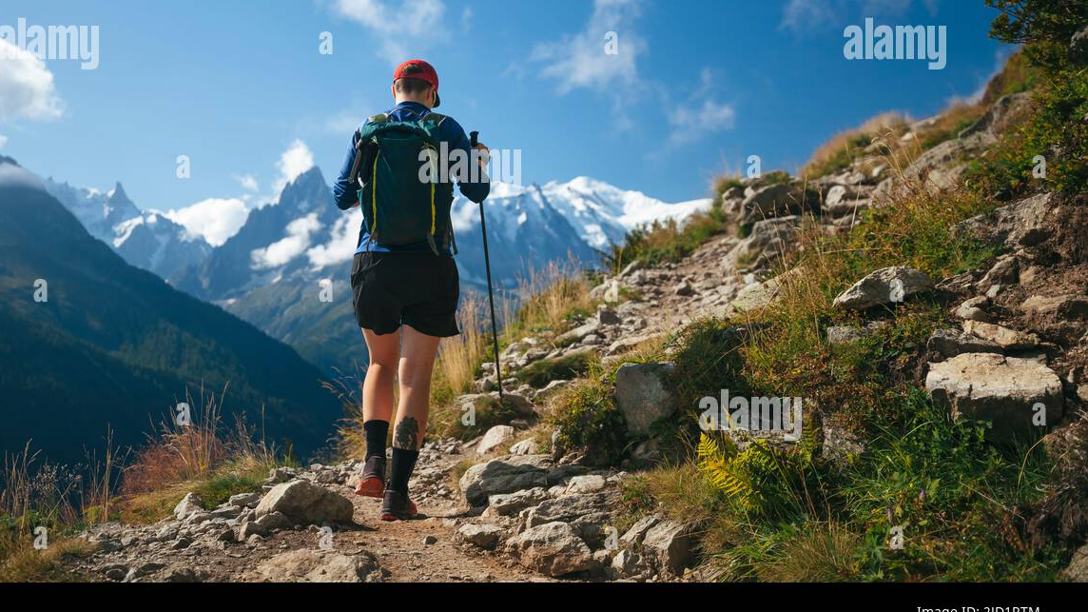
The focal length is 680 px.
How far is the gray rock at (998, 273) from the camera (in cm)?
546.1
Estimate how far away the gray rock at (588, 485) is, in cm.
539.8
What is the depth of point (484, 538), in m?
4.95
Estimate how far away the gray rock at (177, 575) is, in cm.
407.8
